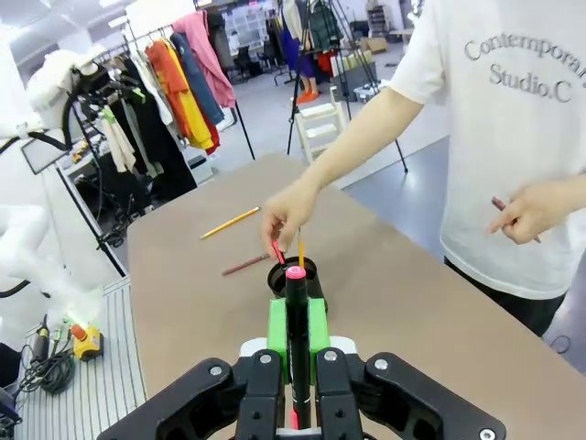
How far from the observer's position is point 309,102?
15.489 ft

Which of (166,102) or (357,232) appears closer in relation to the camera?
(357,232)

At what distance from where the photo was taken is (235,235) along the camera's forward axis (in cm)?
84.1

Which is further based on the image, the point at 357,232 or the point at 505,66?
the point at 357,232

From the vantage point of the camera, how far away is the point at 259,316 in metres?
0.614

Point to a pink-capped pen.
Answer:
[295, 276]

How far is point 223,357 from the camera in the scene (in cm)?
55.6

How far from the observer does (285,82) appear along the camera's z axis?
241.32 inches

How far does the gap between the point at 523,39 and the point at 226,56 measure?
208.1 centimetres

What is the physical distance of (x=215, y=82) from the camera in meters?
2.007

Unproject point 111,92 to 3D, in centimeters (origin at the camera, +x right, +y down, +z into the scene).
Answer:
(-42.6, -32.1, 65.2)

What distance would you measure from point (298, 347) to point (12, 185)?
1767mm

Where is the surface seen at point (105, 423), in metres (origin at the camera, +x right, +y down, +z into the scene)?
(-0.452, 0.465, 0.614)

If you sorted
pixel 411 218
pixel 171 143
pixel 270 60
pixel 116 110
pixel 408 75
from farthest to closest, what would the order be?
pixel 270 60, pixel 411 218, pixel 171 143, pixel 116 110, pixel 408 75

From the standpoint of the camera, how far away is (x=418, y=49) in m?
0.527

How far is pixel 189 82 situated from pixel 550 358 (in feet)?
6.915

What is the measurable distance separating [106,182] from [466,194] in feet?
11.154

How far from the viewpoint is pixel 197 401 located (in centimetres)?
8.7
